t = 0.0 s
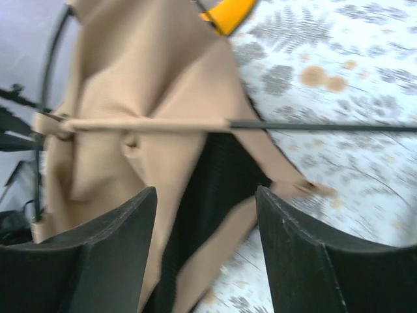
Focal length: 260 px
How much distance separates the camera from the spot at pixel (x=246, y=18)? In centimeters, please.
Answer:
52.5cm from the camera.
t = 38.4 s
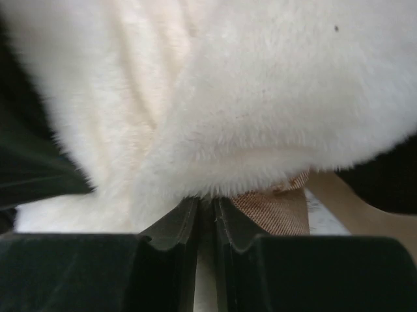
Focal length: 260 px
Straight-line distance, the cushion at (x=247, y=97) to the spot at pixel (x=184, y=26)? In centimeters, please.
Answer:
Approximately 8.0cm.
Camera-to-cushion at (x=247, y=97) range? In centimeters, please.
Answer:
Depth: 12.2cm.
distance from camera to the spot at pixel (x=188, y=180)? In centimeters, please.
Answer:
Roughly 12.3cm from the viewpoint.
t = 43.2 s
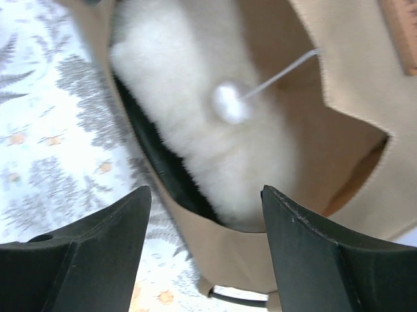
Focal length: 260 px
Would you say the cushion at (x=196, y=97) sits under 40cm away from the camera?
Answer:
yes
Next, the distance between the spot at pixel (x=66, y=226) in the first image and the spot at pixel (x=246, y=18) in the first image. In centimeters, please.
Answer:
That's roughly 50.6cm.
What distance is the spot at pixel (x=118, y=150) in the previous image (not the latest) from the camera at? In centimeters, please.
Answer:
The depth is 16.3cm.
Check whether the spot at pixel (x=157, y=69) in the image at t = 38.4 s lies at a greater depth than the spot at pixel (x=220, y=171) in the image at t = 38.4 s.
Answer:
yes
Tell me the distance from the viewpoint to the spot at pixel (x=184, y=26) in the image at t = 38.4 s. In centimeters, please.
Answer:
Approximately 16.6cm.
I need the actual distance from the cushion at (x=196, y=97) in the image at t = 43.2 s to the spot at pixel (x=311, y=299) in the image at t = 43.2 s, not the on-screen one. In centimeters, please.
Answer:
20.3cm or so.
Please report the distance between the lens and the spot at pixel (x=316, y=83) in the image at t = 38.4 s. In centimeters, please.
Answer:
Around 12.0cm.
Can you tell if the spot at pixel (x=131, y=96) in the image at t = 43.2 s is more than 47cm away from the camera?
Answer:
no
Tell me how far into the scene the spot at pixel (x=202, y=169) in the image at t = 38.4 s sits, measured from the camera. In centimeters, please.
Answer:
12.3cm or so.
